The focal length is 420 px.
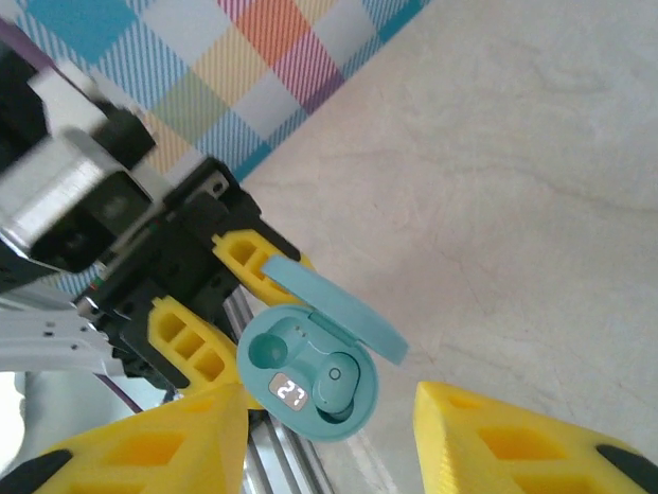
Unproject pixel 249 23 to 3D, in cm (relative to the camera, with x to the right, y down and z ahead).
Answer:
(-11.4, -32.0, 59.2)

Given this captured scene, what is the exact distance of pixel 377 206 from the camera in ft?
1.69

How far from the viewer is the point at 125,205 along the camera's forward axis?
147 mm

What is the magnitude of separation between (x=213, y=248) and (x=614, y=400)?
12.69 inches

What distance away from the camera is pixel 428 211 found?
1.559ft

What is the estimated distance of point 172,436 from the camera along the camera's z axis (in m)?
0.07

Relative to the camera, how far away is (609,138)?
40.5cm

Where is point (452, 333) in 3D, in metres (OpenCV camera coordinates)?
(0.119, 0.083, 0.402)

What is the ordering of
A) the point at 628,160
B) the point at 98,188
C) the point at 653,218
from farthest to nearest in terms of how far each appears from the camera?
the point at 628,160
the point at 653,218
the point at 98,188

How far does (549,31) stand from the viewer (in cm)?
49.9

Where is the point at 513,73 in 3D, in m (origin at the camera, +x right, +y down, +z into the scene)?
(0.220, -0.207, 0.498)

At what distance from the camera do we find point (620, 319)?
1.109 feet

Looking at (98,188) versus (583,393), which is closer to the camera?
(98,188)

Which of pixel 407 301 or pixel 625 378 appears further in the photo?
pixel 407 301

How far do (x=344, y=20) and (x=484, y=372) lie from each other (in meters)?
0.56

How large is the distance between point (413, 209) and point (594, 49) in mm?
260

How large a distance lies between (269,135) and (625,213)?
533 mm

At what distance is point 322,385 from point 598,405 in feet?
0.93

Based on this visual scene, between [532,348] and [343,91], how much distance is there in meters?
0.46

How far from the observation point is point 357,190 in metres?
0.54

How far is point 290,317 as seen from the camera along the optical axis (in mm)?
165

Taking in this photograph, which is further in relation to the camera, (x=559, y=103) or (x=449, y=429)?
(x=559, y=103)

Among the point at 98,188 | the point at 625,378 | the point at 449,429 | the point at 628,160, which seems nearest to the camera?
the point at 449,429
